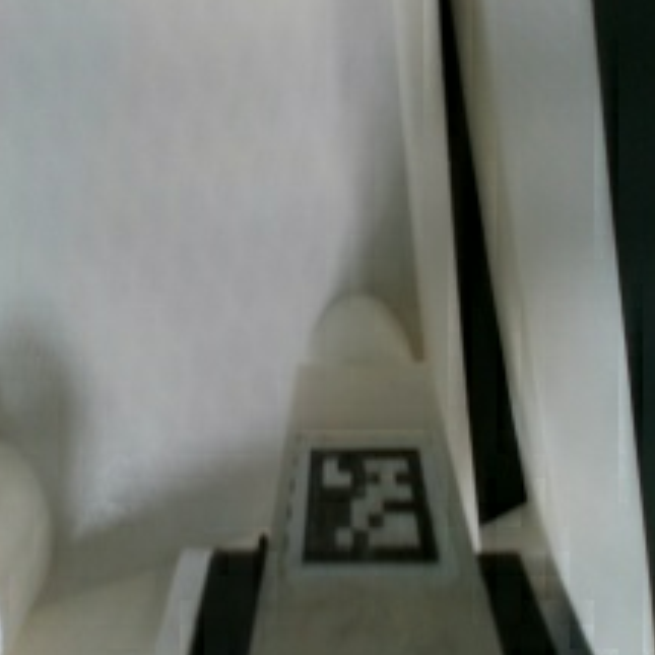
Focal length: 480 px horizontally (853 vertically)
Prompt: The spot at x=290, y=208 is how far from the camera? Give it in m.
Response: I'd estimate 0.128 metres.

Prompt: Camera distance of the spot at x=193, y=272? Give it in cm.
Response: 13.2 centimetres, roughly.

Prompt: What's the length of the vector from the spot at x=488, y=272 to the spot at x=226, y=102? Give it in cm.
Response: roughly 7.0 centimetres

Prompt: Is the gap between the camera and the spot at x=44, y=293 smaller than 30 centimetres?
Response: Yes

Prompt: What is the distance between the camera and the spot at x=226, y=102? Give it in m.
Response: 0.124 metres.

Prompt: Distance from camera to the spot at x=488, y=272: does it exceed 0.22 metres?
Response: No

